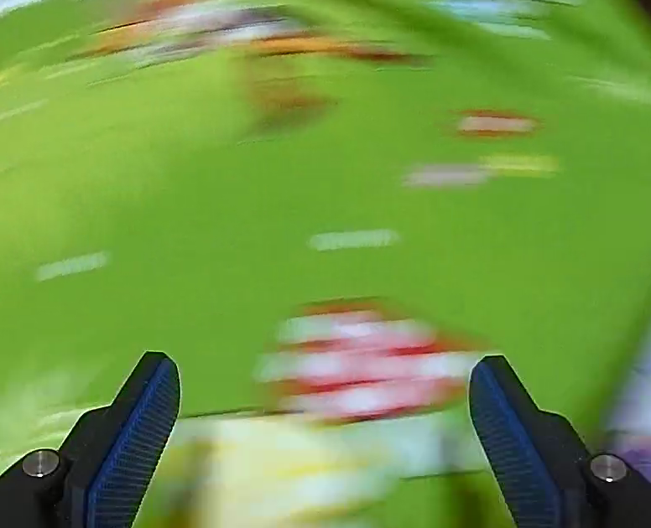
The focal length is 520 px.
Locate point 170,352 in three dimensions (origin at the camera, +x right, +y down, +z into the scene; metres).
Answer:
(-0.056, 0.033, 0.181)

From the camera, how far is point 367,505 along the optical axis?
14.4cm

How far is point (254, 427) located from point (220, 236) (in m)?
0.086

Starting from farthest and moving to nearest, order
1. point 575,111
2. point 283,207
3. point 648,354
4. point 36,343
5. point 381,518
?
1. point 575,111
2. point 283,207
3. point 36,343
4. point 648,354
5. point 381,518

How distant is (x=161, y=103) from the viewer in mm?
286

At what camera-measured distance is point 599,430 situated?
0.150 m

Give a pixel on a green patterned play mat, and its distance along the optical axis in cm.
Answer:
(163, 191), 23.5 cm

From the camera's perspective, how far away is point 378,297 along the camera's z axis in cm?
19.2

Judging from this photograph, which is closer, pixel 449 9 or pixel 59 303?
pixel 59 303

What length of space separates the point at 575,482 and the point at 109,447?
76 millimetres

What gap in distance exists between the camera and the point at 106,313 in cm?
19.2

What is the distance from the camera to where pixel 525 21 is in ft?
1.004

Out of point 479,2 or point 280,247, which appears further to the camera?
point 479,2

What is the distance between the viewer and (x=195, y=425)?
0.535 feet

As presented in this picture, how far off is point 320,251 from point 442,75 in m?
0.149

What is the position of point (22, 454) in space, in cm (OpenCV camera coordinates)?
(-10.8, 7.1, 15.4)

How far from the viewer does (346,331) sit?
18.3cm

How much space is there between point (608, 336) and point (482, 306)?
51mm
